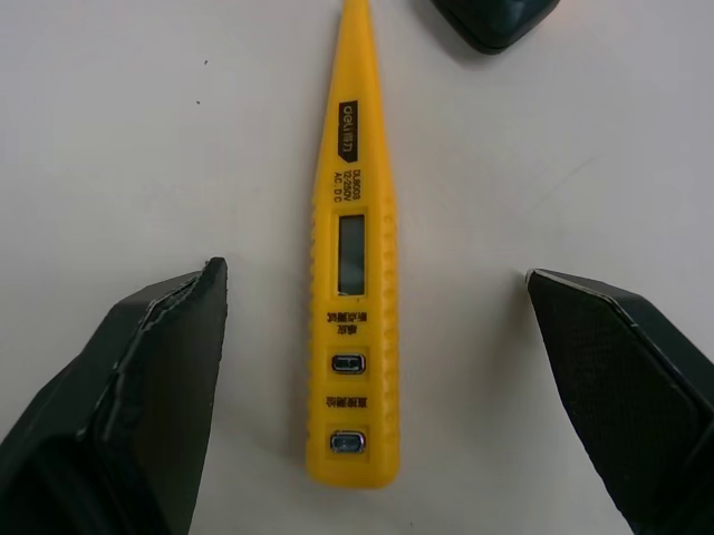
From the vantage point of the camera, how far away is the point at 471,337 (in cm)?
10.4

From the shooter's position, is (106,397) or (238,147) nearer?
(106,397)

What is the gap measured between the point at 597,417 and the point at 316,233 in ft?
0.217

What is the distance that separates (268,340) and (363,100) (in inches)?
2.39

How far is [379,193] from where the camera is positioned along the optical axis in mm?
98

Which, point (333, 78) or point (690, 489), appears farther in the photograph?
point (333, 78)

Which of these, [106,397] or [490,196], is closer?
[106,397]

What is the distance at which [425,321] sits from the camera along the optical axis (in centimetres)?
10.4

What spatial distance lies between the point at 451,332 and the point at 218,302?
54mm

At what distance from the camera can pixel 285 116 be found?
111 mm

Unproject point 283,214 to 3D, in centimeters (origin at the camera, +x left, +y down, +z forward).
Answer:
(1.8, -1.3, 10.7)

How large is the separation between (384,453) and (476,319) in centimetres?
3.8

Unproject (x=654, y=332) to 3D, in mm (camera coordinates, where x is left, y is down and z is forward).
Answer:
(-44, 10, 64)

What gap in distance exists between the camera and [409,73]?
11.2 cm

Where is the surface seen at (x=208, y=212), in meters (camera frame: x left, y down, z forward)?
(0.037, -0.013, 0.109)

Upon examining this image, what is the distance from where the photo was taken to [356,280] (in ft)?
0.312

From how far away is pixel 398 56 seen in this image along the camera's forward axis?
11.2 centimetres

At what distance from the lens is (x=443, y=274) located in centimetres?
10.6

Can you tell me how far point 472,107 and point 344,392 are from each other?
0.077 meters

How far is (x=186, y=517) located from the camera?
70mm
